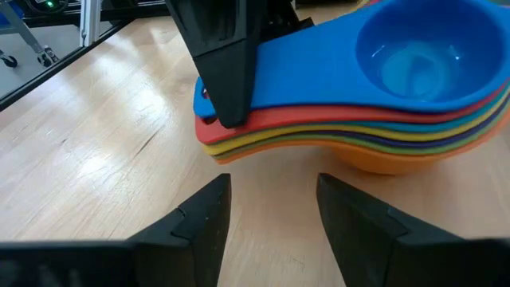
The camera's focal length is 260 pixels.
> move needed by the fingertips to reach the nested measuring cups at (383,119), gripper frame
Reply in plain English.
Roughly 3.5 centimeters to the right, 3.1 centimeters up and 0.8 centimeters back.
